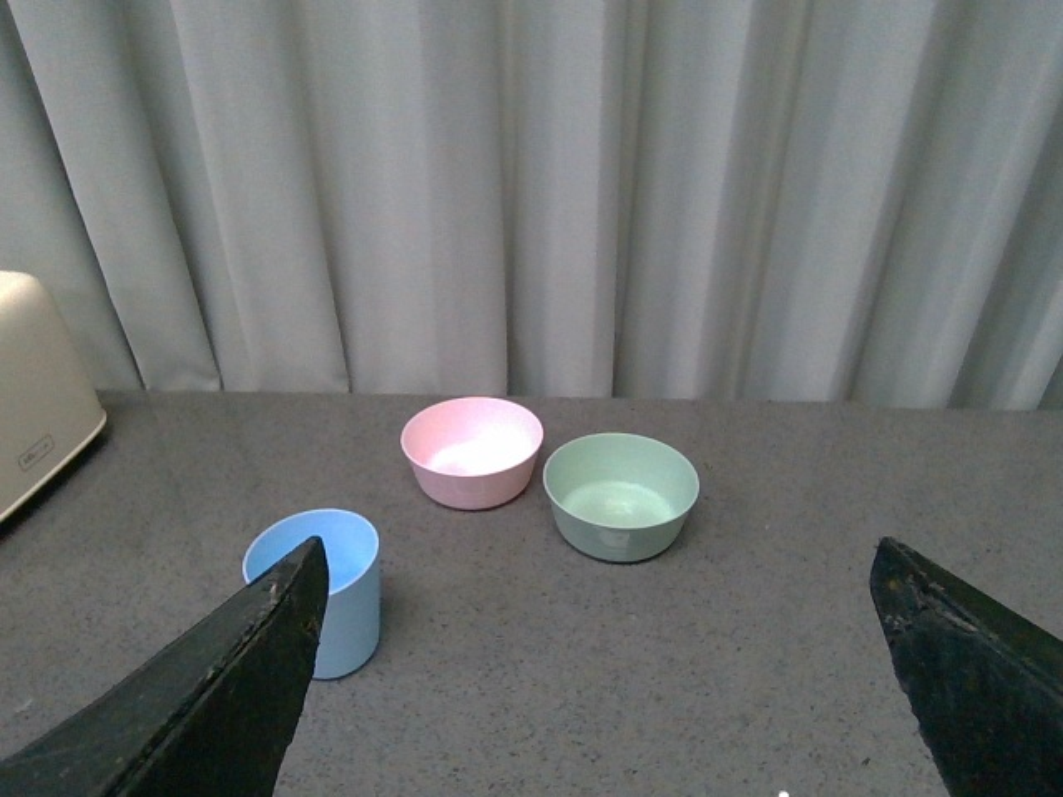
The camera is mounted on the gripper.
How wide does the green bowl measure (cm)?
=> 11.4
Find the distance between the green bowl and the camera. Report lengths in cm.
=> 56.3
